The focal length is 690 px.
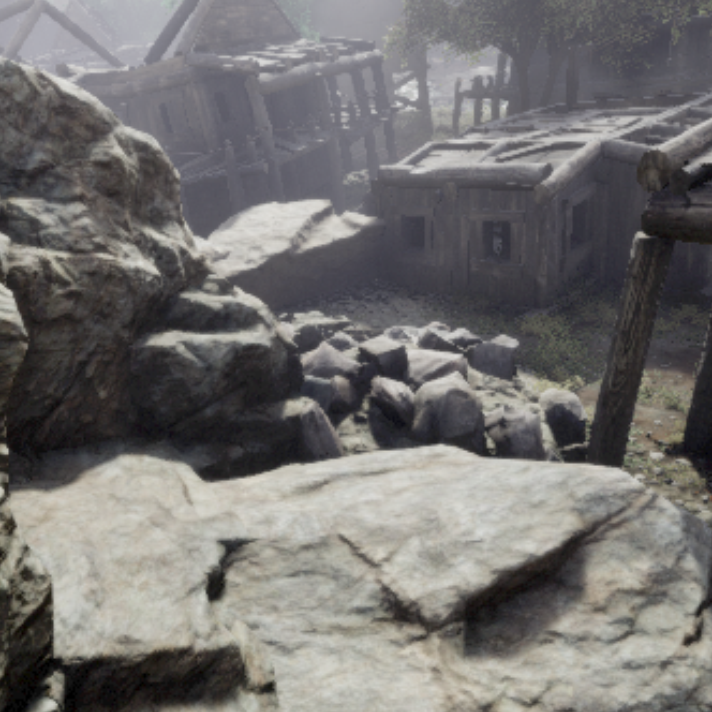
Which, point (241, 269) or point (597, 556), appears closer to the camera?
point (597, 556)

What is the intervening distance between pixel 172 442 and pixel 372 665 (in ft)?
13.4

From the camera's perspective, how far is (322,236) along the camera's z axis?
56.4 feet

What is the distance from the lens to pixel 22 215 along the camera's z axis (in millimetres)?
6867

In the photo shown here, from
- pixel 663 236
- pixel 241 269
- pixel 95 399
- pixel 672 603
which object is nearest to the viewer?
pixel 672 603

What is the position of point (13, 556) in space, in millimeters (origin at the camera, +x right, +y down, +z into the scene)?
(-1936, 1133, 3619)

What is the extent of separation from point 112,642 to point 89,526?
1442mm

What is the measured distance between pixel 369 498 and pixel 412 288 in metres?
11.5

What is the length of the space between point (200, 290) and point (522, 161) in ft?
32.8

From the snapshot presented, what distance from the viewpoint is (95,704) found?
4212mm

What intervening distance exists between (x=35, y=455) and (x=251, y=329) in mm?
3693

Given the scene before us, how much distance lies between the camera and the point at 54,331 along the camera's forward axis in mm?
6700

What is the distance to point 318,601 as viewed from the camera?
593cm

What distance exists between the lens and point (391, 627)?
5739 millimetres

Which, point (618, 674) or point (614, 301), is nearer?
point (618, 674)

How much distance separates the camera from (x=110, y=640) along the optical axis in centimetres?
442

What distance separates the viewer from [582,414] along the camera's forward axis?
1065 cm

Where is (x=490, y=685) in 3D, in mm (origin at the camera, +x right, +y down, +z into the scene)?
(1028, 2586, 5360)

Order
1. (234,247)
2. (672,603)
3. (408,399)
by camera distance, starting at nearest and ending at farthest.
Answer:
(672,603) < (408,399) < (234,247)

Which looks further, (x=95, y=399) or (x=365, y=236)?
(x=365, y=236)

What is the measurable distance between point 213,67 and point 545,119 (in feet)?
33.2

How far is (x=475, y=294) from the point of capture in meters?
16.9

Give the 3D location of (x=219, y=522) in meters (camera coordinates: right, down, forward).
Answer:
(-1.33, 1.62, 6.44)
